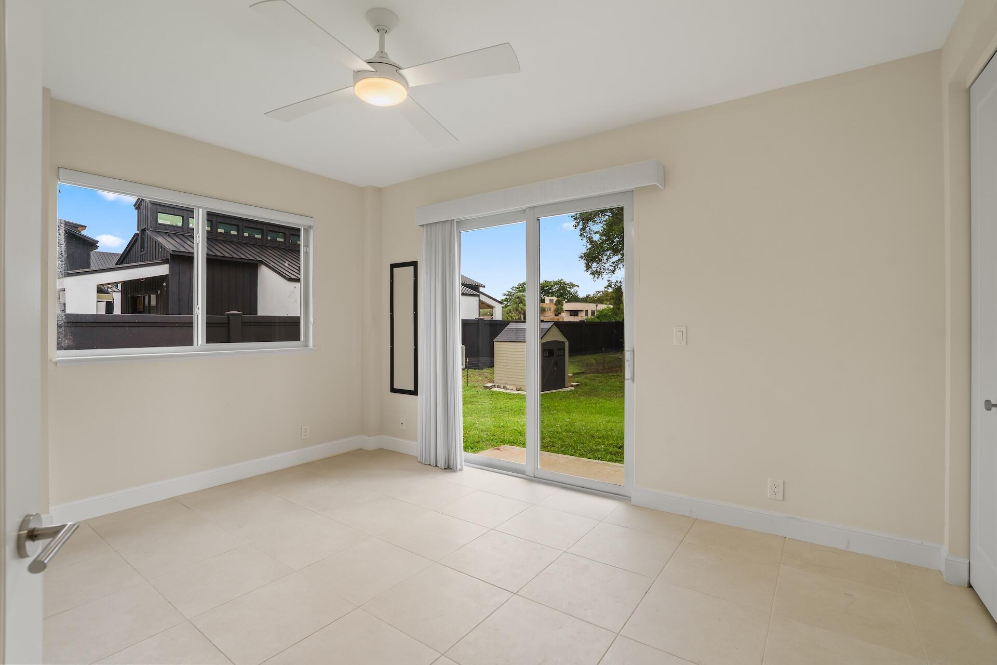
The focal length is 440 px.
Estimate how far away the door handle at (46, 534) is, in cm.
67.1
